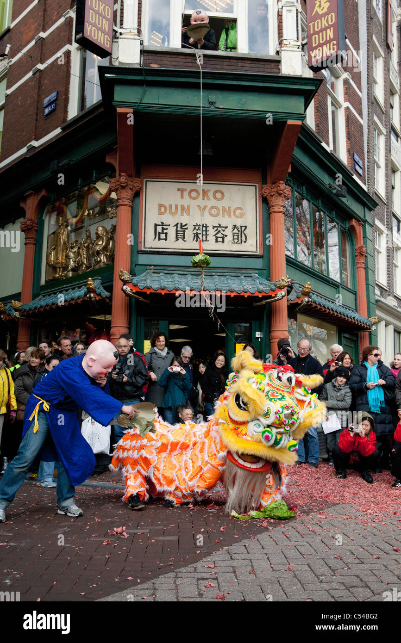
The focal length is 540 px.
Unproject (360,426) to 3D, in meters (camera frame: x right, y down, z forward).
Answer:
(2.16, 1.42, 7.27)

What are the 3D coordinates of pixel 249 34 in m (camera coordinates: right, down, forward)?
(1.03, -6.06, 11.39)

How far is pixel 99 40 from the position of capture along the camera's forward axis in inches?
413

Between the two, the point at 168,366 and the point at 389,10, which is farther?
the point at 389,10

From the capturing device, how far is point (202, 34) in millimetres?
10812

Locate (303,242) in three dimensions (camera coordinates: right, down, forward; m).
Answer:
(2.53, -1.94, 13.20)

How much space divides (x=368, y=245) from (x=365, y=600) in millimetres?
14527

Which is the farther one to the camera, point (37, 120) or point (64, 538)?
point (37, 120)

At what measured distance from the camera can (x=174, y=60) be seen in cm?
1084

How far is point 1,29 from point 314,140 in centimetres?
1147

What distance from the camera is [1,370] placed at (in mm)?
7555

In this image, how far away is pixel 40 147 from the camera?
1412 cm

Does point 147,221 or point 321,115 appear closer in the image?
point 147,221

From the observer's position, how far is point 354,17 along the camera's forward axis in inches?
682

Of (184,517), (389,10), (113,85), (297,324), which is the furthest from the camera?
(389,10)

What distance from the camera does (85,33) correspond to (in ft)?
33.1

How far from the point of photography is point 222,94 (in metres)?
10.5

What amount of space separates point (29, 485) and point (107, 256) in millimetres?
5943

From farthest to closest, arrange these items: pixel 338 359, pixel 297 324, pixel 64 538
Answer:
pixel 297 324 > pixel 338 359 > pixel 64 538

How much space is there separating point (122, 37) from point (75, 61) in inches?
145

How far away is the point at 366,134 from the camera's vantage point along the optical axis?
59.4 ft

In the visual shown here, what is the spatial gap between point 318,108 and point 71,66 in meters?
6.44

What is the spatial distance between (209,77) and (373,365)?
631cm
